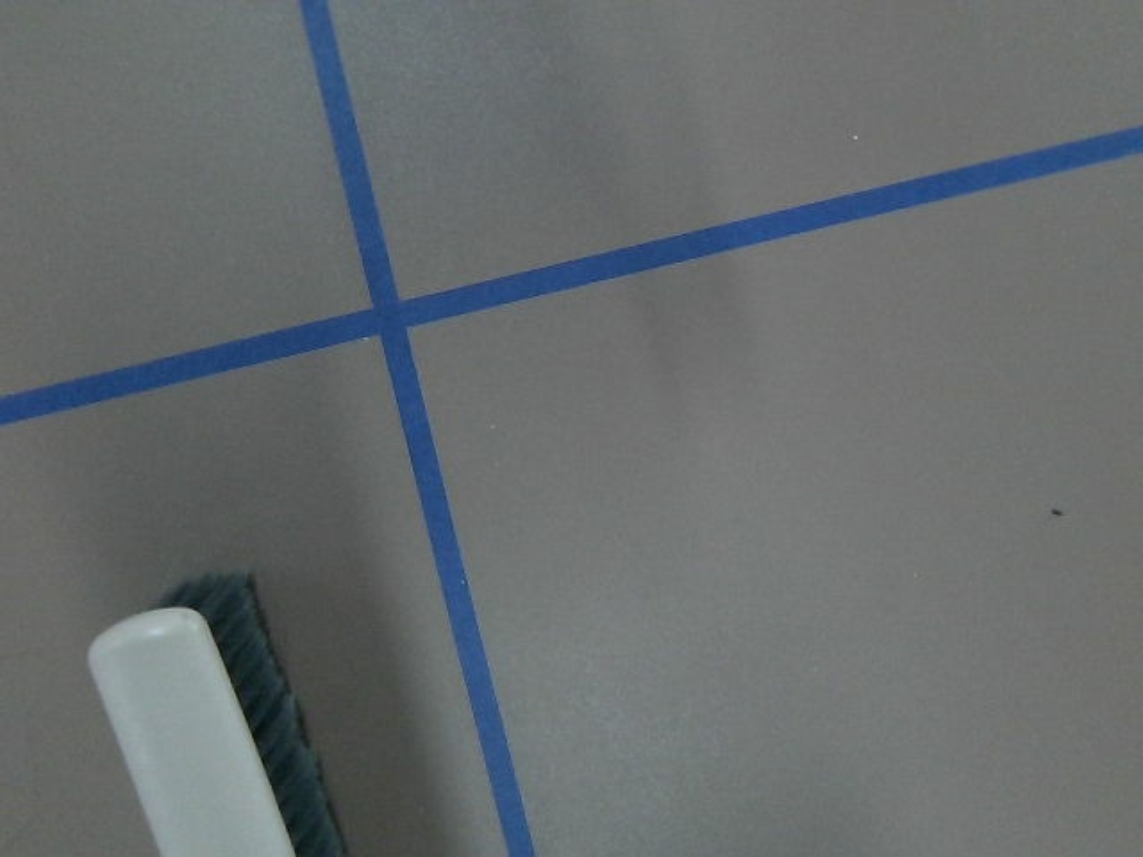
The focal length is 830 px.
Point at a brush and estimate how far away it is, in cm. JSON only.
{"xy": [200, 706], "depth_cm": 25.7}
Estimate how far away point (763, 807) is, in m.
0.319
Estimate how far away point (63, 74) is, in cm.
30.0
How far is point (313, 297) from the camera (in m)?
0.306
